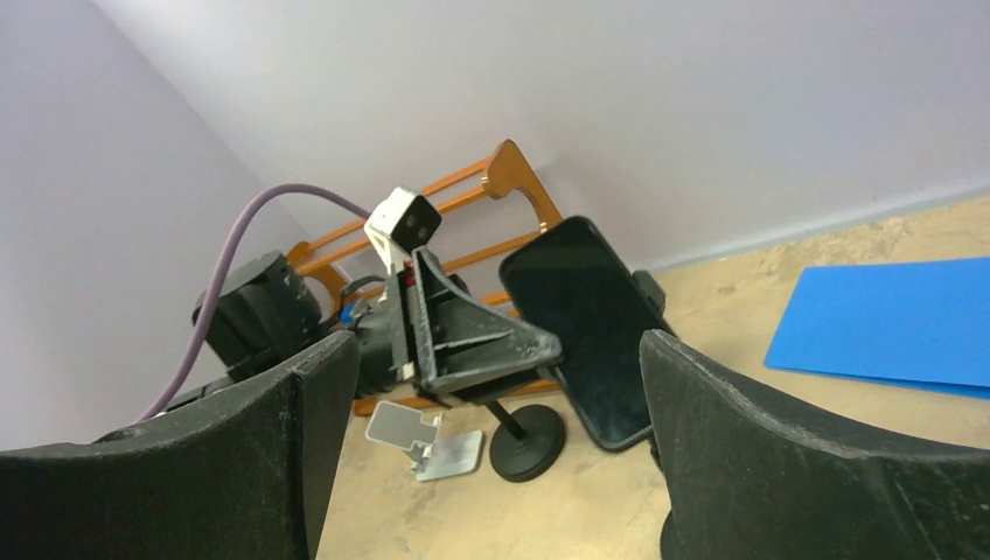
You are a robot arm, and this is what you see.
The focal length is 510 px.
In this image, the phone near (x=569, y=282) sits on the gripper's right.
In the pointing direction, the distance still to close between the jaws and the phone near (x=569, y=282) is 12.8 centimetres.
